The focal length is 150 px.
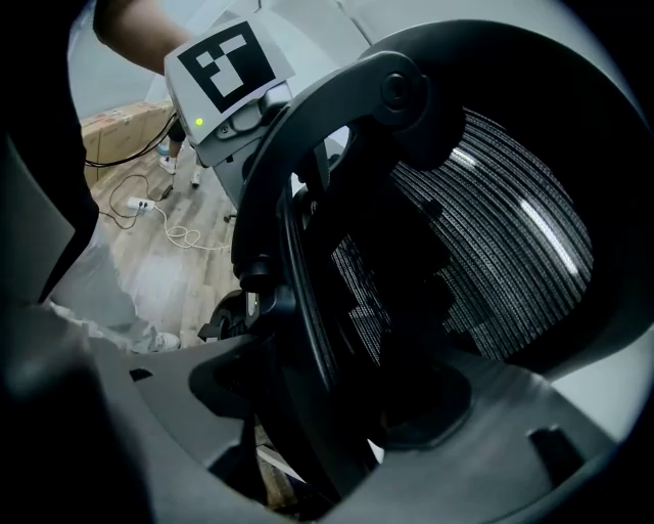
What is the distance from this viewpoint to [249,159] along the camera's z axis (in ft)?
0.404

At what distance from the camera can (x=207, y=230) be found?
3.758 ft

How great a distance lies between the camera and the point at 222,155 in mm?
107

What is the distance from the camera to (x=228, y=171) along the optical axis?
11.8cm

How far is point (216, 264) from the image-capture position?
1042mm

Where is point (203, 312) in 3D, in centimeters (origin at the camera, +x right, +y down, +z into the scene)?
(-78.9, 33.5, 79.5)

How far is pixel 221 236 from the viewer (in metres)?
1.218

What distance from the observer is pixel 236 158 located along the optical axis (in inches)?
4.56

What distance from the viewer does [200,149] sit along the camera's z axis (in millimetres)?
95

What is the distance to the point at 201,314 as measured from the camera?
0.780m

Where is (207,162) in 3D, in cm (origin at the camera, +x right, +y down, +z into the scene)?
(-10.8, -8.8, 10.4)
